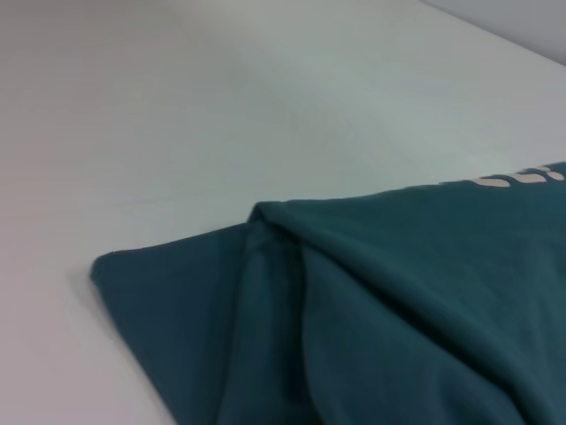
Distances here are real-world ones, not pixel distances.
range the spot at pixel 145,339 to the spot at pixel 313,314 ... 8.2 cm
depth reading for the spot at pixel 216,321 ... 27.5 cm
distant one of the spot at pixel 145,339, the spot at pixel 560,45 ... The spot at pixel 560,45
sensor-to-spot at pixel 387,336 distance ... 25.1 cm
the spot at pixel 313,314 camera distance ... 25.9 cm
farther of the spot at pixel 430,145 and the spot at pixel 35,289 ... The spot at pixel 430,145
